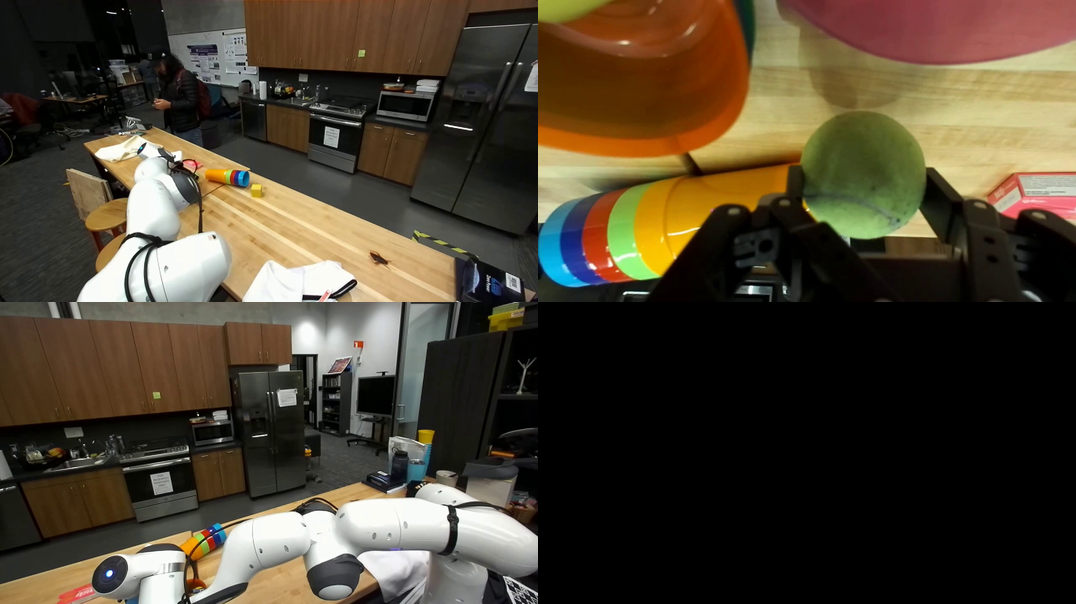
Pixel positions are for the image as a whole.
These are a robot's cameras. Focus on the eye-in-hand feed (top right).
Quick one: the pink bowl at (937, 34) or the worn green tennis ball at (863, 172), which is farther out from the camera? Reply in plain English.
That's the worn green tennis ball.

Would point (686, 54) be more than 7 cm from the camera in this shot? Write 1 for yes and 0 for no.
1

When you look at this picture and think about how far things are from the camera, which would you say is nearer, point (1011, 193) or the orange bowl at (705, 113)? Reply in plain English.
That would be the orange bowl at (705, 113).

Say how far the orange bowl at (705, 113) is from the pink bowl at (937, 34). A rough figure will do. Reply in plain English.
~8 cm

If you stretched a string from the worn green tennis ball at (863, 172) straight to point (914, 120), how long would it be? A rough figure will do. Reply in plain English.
About 8 cm apart.

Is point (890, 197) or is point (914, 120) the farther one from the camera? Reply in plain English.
Point (914, 120), it's more distant.

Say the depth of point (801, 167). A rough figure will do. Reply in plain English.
I'd say 15 cm.

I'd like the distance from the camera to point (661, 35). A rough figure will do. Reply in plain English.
Point (661, 35) sits about 12 cm away.

